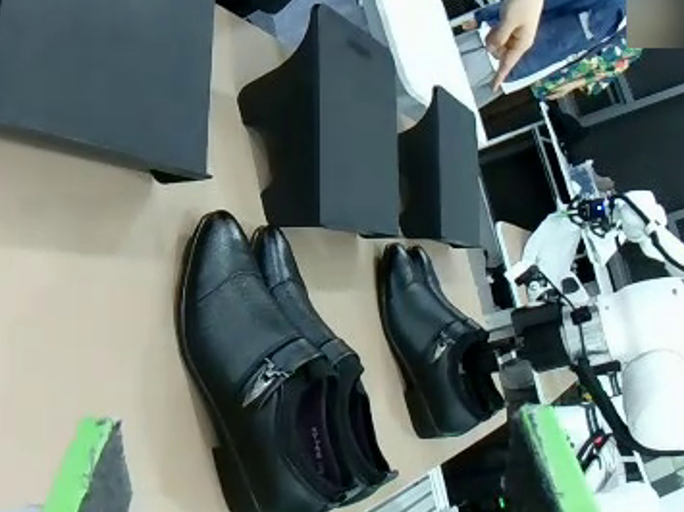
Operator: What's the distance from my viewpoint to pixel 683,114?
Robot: around 4565 mm
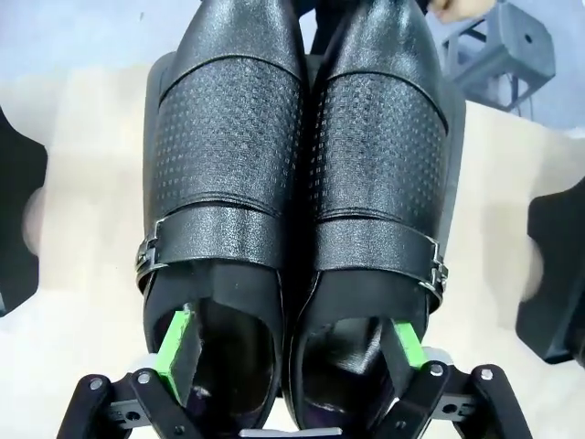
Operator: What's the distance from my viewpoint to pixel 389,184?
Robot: around 129 mm
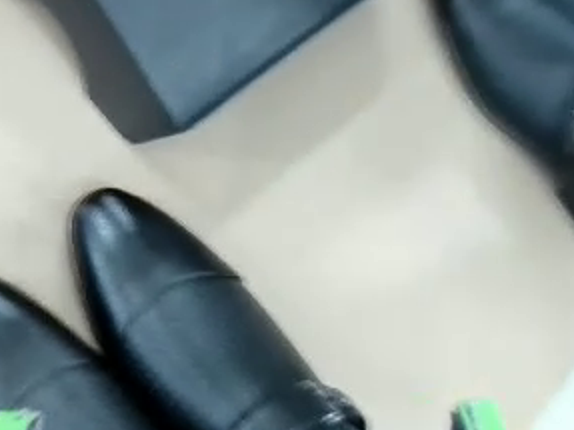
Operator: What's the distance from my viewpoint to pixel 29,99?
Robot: around 377 mm
